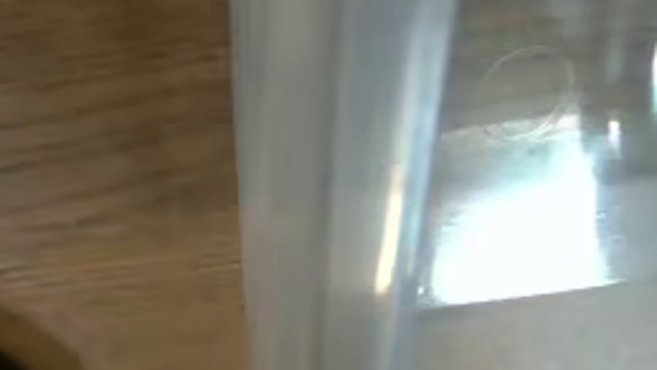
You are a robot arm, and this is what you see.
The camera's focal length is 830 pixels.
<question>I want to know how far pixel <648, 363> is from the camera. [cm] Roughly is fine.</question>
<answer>24cm.</answer>
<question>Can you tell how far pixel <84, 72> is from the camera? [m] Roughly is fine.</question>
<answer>0.15m.</answer>
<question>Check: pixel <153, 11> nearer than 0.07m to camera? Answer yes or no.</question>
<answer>No.</answer>
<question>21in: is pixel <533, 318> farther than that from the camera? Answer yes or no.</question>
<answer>No.</answer>
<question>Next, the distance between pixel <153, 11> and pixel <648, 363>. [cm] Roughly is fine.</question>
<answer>18cm.</answer>
